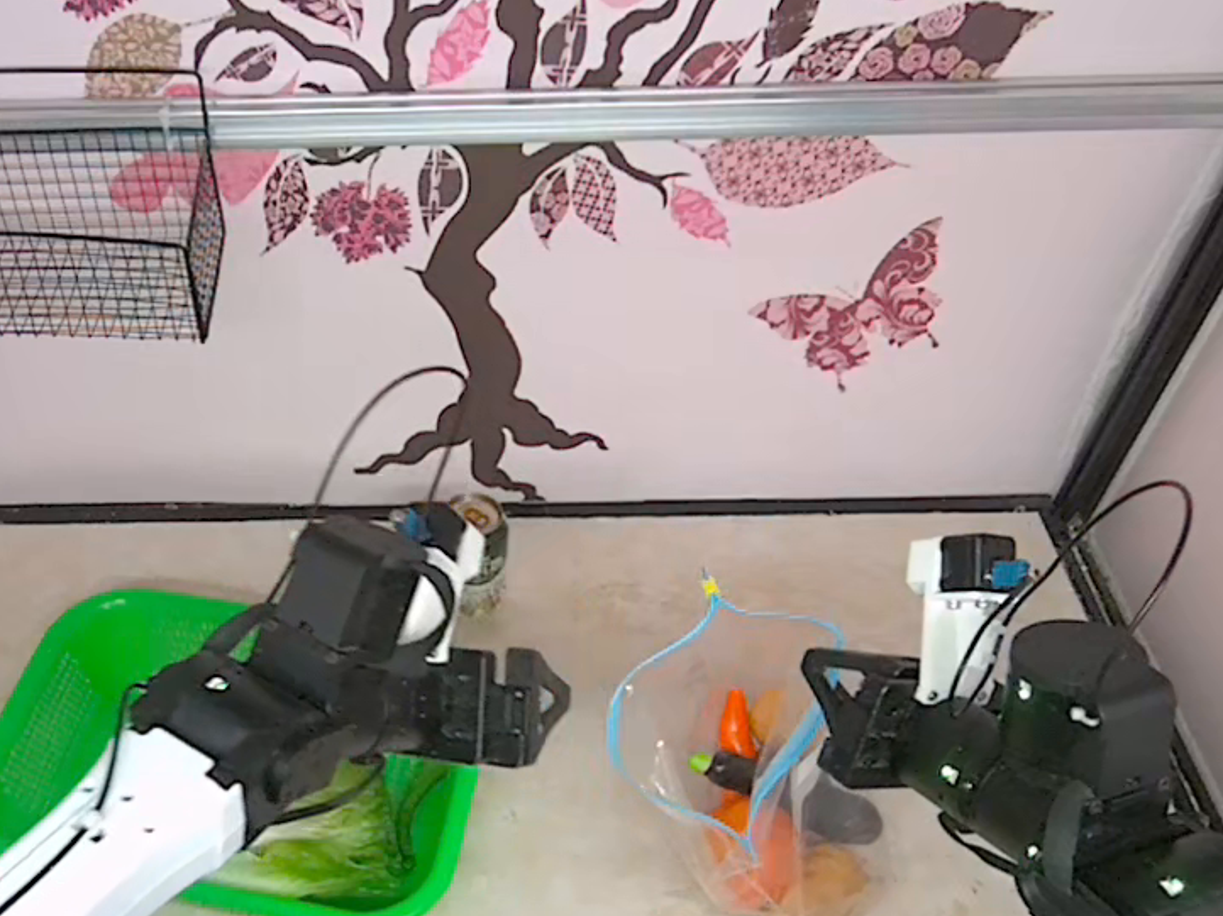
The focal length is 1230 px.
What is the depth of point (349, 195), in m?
1.02
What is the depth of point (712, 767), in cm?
91.5
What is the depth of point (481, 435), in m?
1.23
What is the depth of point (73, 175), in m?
0.95
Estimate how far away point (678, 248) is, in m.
1.07
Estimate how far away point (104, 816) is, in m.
0.51
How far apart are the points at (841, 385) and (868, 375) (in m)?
0.03
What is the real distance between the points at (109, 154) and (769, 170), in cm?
53.1
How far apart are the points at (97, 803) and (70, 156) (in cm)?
62.1
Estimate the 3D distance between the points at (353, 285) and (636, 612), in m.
0.40
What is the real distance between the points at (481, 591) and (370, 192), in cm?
35.7
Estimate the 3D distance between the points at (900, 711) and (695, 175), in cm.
55.1
